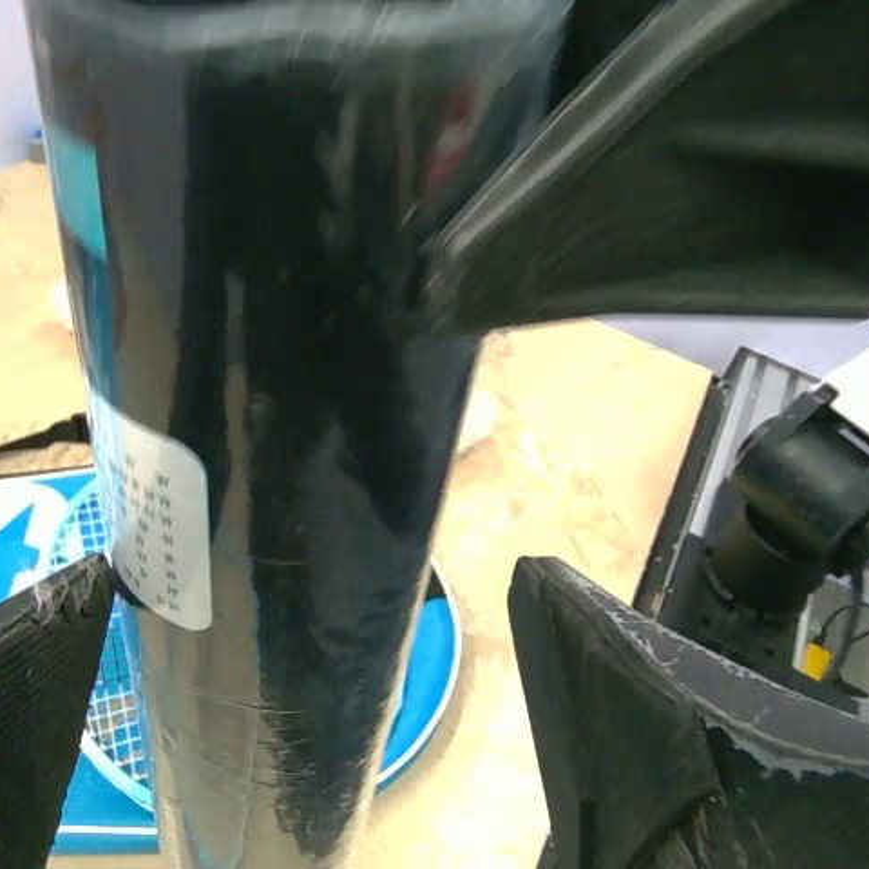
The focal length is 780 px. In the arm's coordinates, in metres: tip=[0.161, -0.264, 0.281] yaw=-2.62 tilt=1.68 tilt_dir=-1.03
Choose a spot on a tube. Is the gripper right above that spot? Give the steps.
Tube: at (286, 131)
Where the gripper would land: below the picture
Offset right in the picture ≈ -0.012 m
Offset up in the picture ≈ -0.014 m, after correcting for the viewing angle (in raw pixels, the point is above the landing spot)
Picture right, in the arm's axes = (cos(yaw), sin(yaw)) = (cos(-2.62), sin(-2.62)) = (-0.867, -0.498)
Picture up, in the arm's axes = (-sin(yaw), cos(yaw)) = (0.498, -0.867)
Move = offset right × picture right + offset up × picture up = -0.012 × (-0.867, -0.498) + (-0.014) × (0.498, -0.867) = (0.003, 0.018) m
New position = tip + move = (0.161, -0.264) + (0.003, 0.018) = (0.164, -0.246) m
Length of the move = √(0.003² + 0.018²) = 0.018 m
Lined up (within 0.02 m)? 0.018 < 0.02, so yes
